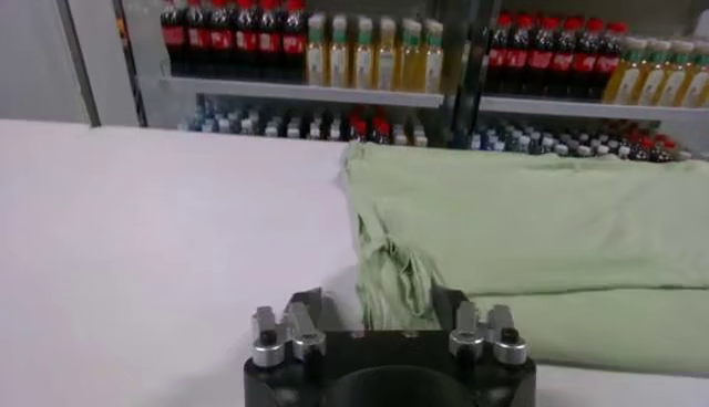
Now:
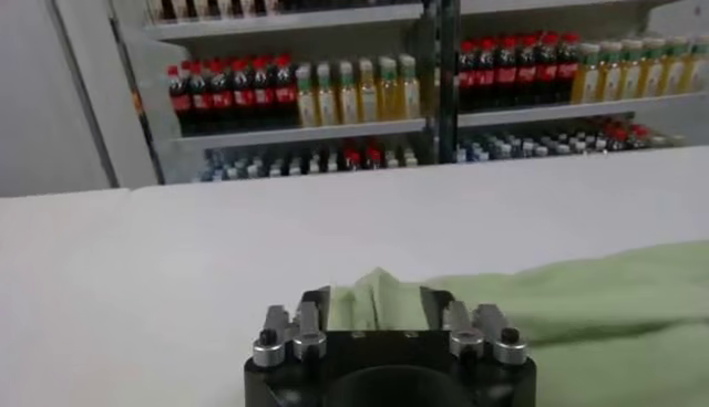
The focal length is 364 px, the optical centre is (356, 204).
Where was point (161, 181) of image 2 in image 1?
[143, 124]
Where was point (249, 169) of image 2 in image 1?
[244, 123]
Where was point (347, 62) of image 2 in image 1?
[367, 18]
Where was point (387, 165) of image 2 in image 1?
[394, 140]
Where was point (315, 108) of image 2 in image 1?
[324, 65]
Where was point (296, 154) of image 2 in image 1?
[296, 114]
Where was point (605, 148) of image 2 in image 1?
[628, 156]
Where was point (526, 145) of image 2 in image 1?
[545, 140]
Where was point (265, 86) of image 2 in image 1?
[271, 31]
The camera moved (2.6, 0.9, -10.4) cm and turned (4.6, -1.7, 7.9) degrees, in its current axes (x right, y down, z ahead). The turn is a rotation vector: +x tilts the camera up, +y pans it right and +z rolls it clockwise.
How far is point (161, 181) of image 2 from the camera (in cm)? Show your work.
Match in image 1: (143, 124)
Lens distortion: small
Corrected for the turn = (143, 124) rotated by (-4.6, 1.7, -7.9) degrees = (153, 183)
Shift in x = 153 - 161 = -8 px, too small to triangulate
Depth by eye ≈ 122.9 cm
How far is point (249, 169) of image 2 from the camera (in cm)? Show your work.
Match in image 1: (244, 123)
Lens distortion: small
Corrected for the turn = (244, 123) rotated by (-4.6, 1.7, -7.9) degrees = (249, 169)
Shift in x = 249 - 249 = 0 px, too small to triangulate
Depth by eye ≈ 131.7 cm
